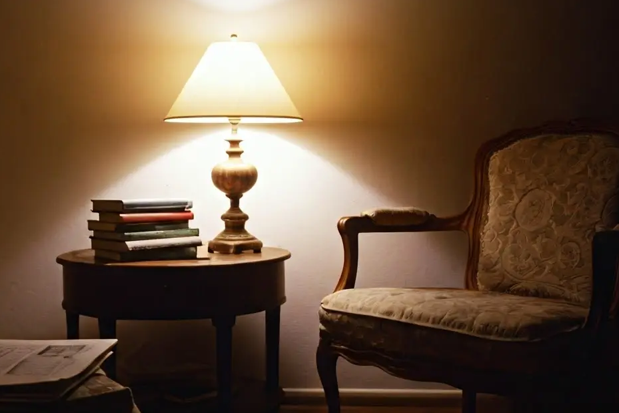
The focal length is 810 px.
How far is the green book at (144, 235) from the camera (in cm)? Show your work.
Edges: (90, 236), (199, 233)
True size ≈ 28.0 cm
Apparent size = √((199 − 90)² + (236 − 233)²) = 109 px
Distance = focal length × true size / apparent size = 810 × 28.0 / 109 = 208.1 cm
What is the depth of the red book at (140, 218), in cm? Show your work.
Edges: (98, 219), (193, 216)
True size ≈ 24.6 cm
Apparent size = √((193 − 98)² + (219 − 216)²) = 95 px
Distance = focal length × true size / apparent size = 810 × 24.6 / 95 = 209.7 cm
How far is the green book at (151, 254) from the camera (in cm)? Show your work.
Edges: (94, 256), (197, 252)
True size ≈ 26.4 cm
Apparent size = √((197 − 94)² + (256 − 252)²) = 103 px
Distance = focal length × true size / apparent size = 810 × 26.4 / 103 = 207.6 cm
